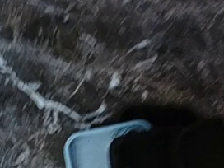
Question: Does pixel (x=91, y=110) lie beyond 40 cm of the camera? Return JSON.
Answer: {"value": false}

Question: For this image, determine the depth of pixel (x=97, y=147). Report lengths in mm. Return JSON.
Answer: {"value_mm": 238}

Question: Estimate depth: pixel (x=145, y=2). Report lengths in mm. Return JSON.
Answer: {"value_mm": 276}

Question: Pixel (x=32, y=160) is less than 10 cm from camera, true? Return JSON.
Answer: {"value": false}

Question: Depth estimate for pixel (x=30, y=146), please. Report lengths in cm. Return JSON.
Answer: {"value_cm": 24.7}

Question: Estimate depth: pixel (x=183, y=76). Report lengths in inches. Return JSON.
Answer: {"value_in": 10.5}

